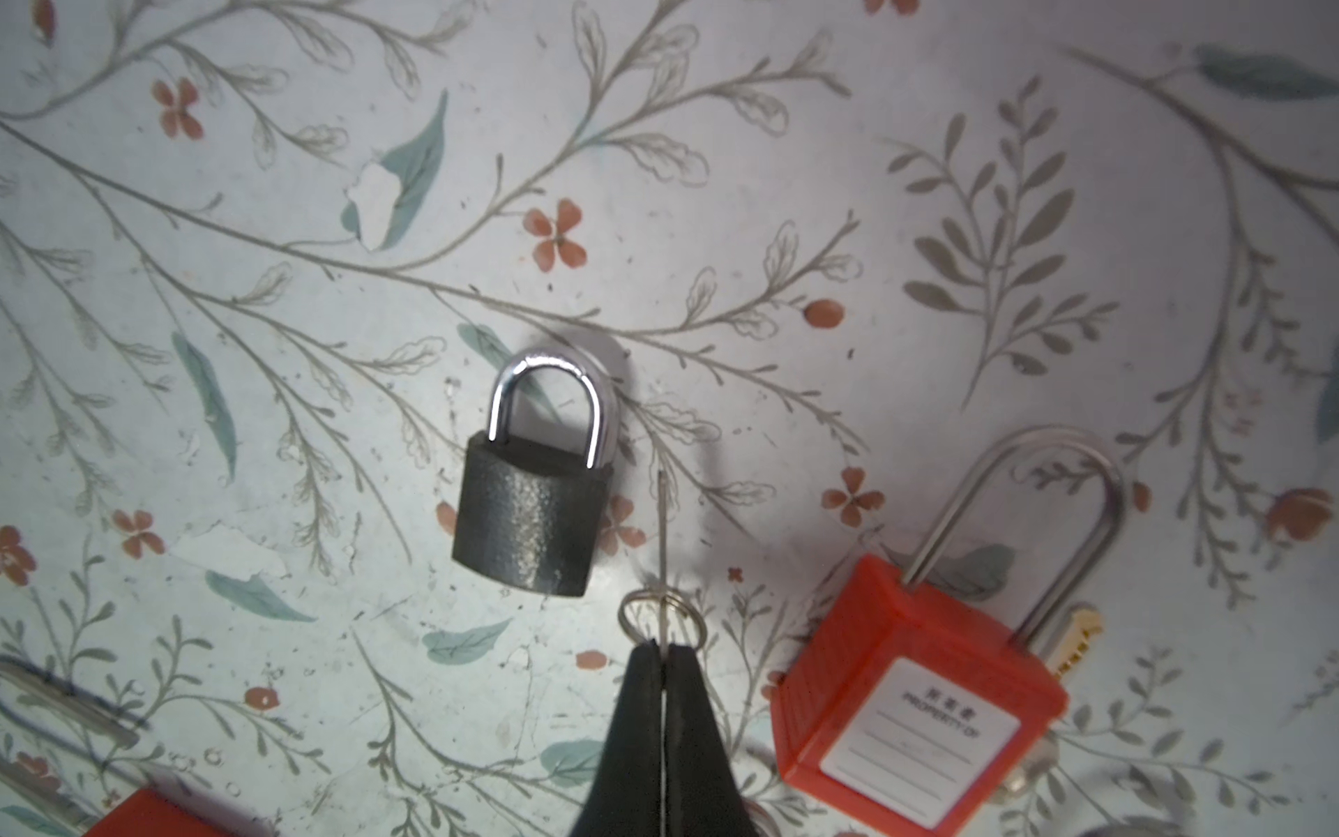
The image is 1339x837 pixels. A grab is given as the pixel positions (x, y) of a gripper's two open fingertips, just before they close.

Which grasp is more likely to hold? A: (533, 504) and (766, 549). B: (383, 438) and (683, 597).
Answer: B

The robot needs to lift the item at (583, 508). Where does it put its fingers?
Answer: [[432, 438], [662, 495]]

